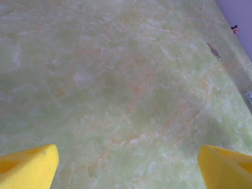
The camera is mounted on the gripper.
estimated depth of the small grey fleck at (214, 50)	48.9 centimeters
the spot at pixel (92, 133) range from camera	25.1 centimeters
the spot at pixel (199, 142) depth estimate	33.5 centimeters
